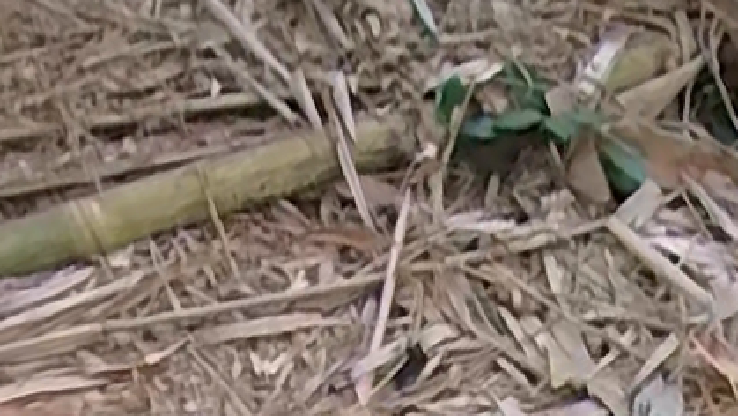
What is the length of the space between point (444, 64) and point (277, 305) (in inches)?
13.84

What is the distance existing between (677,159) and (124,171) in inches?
24.93

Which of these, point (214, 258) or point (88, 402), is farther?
point (214, 258)

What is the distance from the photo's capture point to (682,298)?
106.8cm

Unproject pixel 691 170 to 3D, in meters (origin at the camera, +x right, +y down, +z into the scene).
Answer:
(0.374, -0.044, 1.193)

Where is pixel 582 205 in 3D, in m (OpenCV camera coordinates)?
(0.234, -0.003, 1.123)

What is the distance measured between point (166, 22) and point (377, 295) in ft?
1.443

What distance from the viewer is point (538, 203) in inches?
44.81

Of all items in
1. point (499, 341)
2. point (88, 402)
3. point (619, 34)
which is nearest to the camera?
point (88, 402)

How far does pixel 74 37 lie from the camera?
116.7 centimetres

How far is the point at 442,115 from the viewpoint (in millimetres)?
1131

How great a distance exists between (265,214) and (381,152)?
0.481ft

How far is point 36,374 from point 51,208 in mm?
188

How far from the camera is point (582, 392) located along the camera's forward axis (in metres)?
0.936

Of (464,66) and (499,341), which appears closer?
(499,341)

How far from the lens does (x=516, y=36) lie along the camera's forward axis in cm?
122.0

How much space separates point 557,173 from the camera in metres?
1.151

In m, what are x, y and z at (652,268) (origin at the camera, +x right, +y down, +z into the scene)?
(0.303, 0.065, 1.095)

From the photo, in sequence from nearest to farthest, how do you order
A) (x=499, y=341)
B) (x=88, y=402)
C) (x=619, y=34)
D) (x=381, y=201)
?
(x=88, y=402) < (x=499, y=341) < (x=381, y=201) < (x=619, y=34)

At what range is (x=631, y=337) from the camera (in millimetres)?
1013

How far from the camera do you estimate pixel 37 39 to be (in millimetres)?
1173

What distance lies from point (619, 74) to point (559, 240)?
0.228 meters

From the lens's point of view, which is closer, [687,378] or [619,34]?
[687,378]
